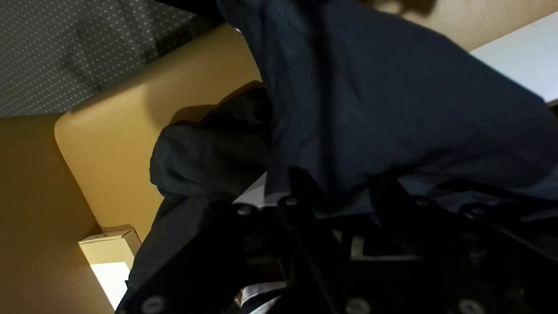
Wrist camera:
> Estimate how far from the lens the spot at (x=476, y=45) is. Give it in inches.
Approx. 13.7 inches.
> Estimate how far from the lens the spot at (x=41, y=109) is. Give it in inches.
Approx. 51.6 inches.
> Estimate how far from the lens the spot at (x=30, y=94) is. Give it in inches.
Approx. 51.7 inches.
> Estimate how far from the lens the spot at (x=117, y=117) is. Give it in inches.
Approx. 22.1 inches.
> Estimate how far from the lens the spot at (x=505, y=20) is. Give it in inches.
Approx. 13.1 inches.
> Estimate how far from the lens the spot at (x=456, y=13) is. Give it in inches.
Approx. 13.8 inches.
